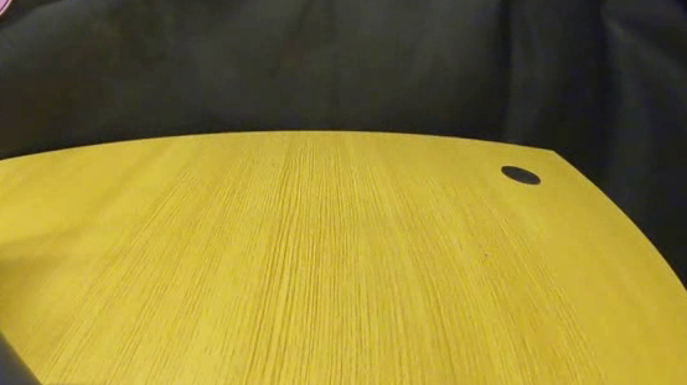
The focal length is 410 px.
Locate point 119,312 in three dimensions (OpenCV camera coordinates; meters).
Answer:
(-0.152, 0.090, 0.236)

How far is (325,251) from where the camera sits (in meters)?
0.334

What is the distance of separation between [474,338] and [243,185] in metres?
0.316

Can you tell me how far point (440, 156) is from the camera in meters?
0.619

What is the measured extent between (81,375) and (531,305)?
12.91 inches

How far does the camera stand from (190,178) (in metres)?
0.480

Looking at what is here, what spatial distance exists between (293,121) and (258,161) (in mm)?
241

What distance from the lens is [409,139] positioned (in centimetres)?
68.7

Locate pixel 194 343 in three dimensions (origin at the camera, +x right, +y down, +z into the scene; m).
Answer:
(-0.088, 0.103, 0.218)

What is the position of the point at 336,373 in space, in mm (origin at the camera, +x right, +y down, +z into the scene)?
(1, 112, 209)

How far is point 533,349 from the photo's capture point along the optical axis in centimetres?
24.6

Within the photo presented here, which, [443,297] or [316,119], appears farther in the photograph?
[316,119]

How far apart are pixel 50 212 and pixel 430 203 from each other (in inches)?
17.21

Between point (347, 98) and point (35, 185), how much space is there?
0.556m

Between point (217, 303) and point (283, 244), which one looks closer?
point (217, 303)

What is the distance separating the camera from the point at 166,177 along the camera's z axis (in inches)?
19.11

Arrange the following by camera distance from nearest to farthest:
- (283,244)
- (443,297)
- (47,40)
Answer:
(443,297)
(283,244)
(47,40)

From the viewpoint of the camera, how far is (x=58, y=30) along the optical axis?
1.947 feet

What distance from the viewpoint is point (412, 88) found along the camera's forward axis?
2.494ft

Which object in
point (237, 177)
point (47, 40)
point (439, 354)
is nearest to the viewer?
point (439, 354)

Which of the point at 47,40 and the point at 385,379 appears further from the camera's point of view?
the point at 47,40

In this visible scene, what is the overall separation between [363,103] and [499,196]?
1.168 feet

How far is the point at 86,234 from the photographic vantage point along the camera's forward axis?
340 mm
